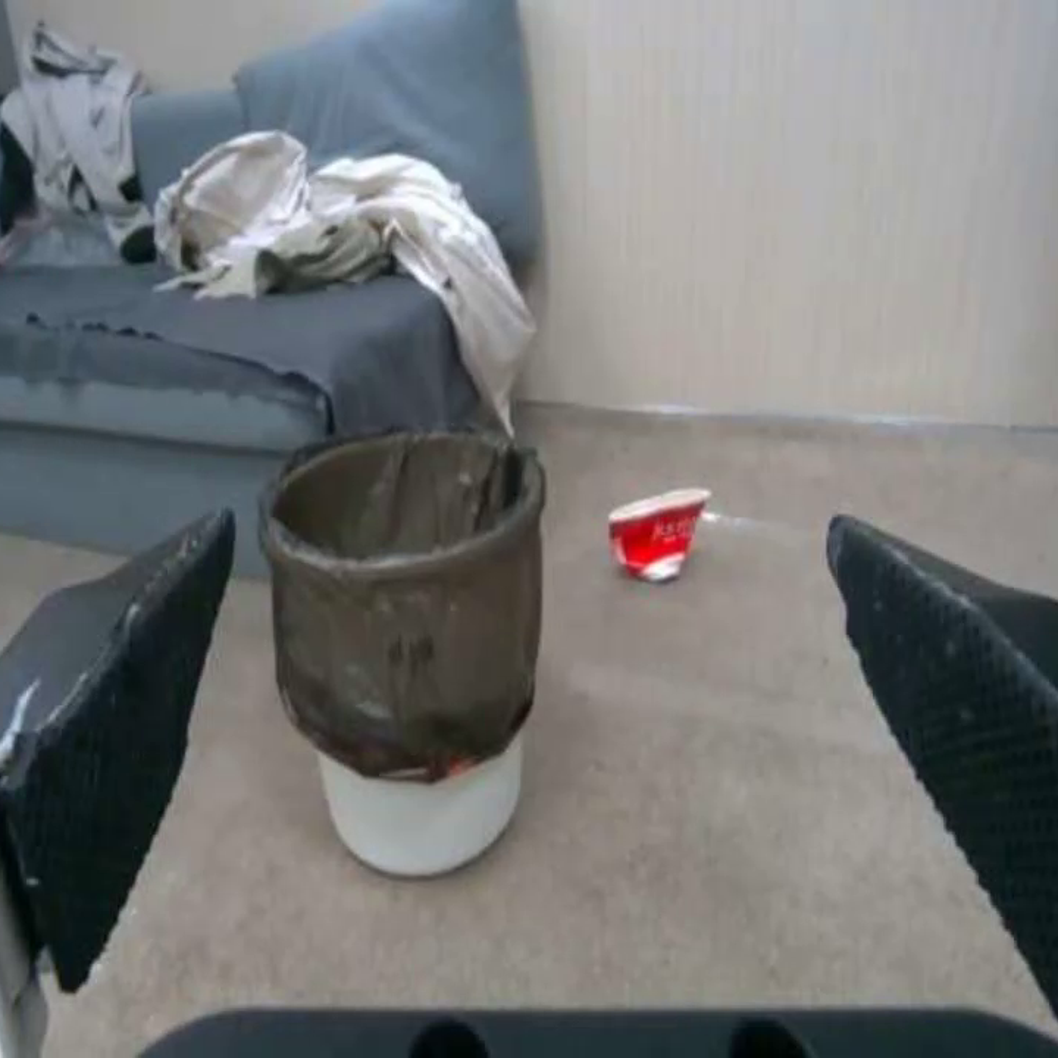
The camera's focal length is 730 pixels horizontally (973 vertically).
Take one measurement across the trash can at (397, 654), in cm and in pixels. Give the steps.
Physical size ≈ 22.0 cm
Edge pixels: (276, 654), (537, 654)
Apparent size = 537 − 276 = 261 px
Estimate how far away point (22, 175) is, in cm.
175.8
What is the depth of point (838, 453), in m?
1.298
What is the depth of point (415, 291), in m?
1.170
